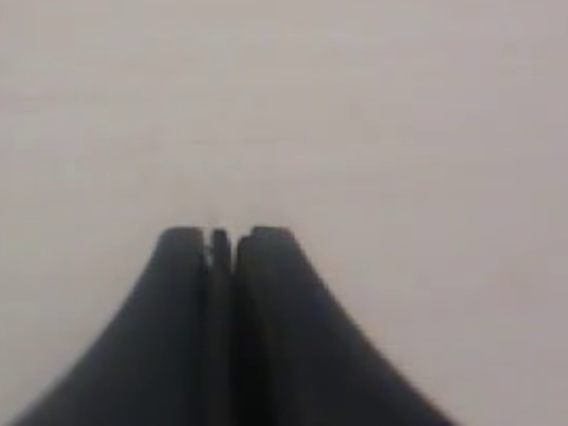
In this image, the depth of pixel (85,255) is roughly 37.4 centimetres.
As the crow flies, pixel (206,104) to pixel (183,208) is 6.7 centimetres.
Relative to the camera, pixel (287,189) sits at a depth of 40.7 centimetres.
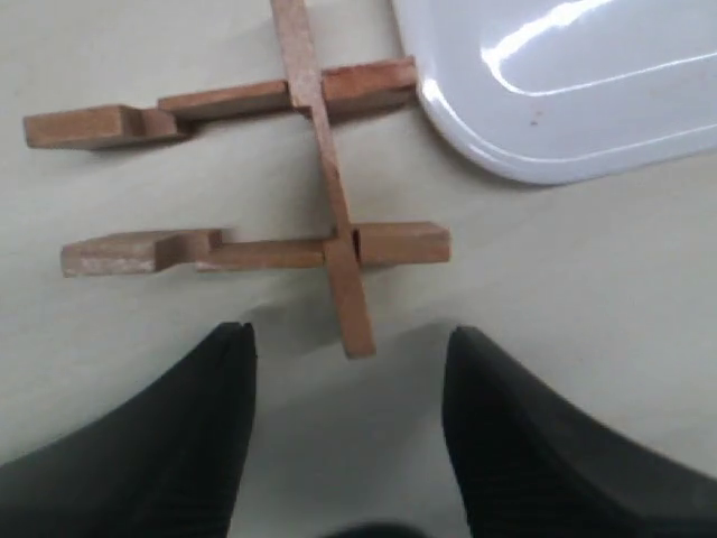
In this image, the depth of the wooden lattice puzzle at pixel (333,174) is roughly 10.7 centimetres.
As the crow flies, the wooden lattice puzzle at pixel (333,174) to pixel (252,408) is 5.2 centimetres.
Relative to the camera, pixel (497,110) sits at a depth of 12.5 centimetres.
